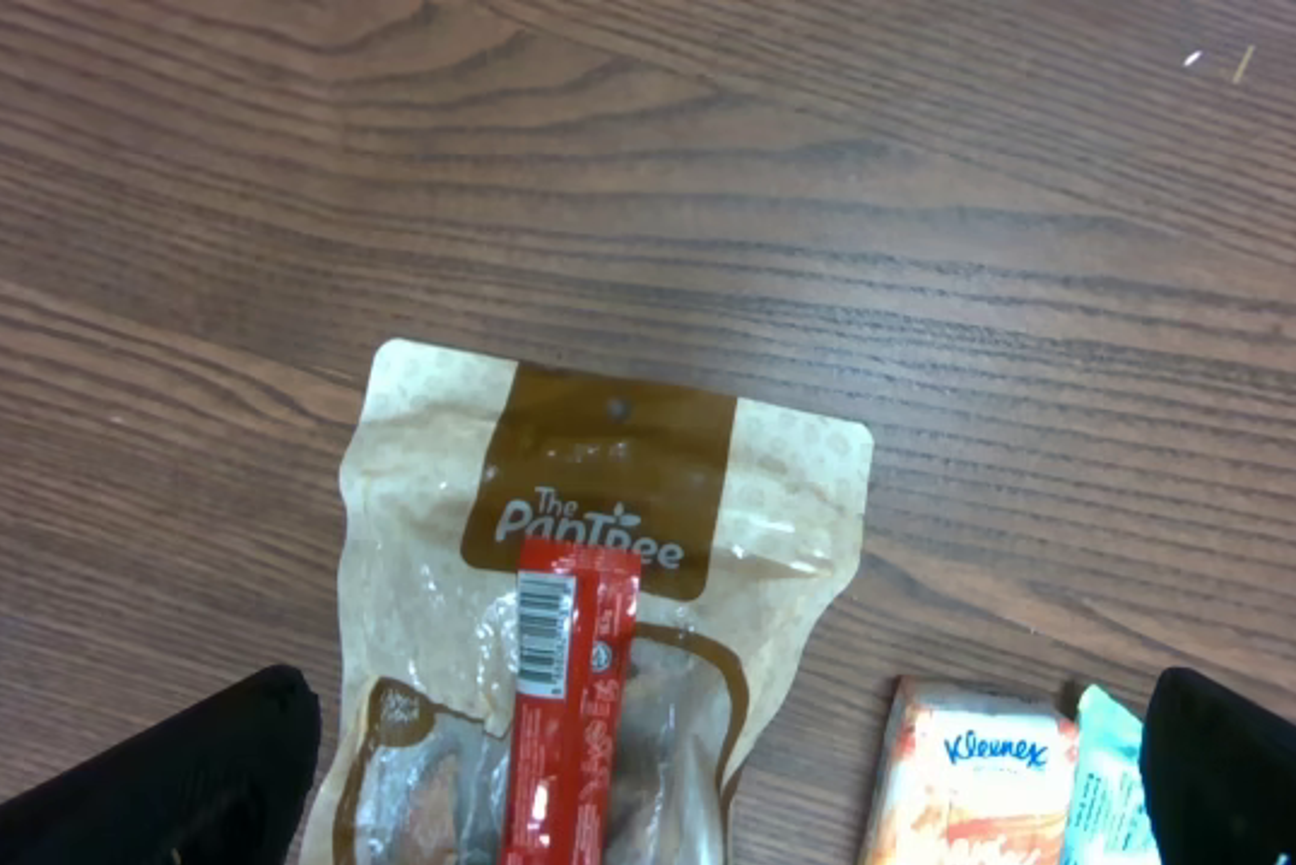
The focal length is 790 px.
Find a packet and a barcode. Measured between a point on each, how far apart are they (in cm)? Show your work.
Packet: pixel (976, 767), depth ≈ 22.3 cm
Barcode: pixel (543, 589), depth ≈ 21.2 cm
Offset in the image plane ≈ 13.3 cm
Depth offset = 22.3 - 21.2 = 1.1 cm
Total distance = √(offset in the image plane² + depth offset²) = √(13.3² + 1.1²) = 13.3 cm
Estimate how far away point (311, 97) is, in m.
0.24
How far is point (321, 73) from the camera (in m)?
0.24
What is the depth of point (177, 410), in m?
0.24
